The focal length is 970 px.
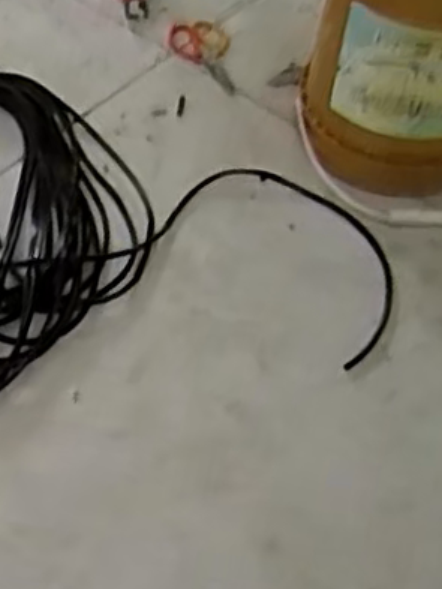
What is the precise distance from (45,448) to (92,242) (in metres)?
0.307

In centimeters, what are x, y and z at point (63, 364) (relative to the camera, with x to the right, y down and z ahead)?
(-20.6, 9.2, 127.3)

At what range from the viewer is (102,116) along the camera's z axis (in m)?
1.492

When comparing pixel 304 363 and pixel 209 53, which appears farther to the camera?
pixel 209 53

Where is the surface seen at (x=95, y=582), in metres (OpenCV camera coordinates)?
(-0.139, 0.316, 1.074)

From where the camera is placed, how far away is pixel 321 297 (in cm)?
133.1

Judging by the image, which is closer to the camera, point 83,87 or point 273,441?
point 273,441

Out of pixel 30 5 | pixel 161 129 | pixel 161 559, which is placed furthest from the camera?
pixel 30 5

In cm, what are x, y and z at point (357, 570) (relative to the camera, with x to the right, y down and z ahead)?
(16.2, 32.8, 116.8)

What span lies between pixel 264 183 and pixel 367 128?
17.0 cm

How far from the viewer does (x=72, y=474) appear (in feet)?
3.885

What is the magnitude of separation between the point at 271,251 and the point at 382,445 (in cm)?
31.0

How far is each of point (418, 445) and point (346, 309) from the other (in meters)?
0.205

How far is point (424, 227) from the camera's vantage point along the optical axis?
55.40 inches

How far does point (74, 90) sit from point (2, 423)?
1.845 feet

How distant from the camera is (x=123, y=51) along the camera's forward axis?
1596 mm

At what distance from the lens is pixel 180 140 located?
4.937ft

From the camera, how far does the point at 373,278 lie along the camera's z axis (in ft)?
4.414

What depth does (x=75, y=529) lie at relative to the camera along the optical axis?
111.7cm

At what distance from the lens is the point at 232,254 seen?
4.419 ft

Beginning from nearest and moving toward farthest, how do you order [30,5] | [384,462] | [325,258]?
[384,462]
[325,258]
[30,5]

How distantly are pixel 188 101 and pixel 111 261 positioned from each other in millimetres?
333

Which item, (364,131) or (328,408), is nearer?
(328,408)
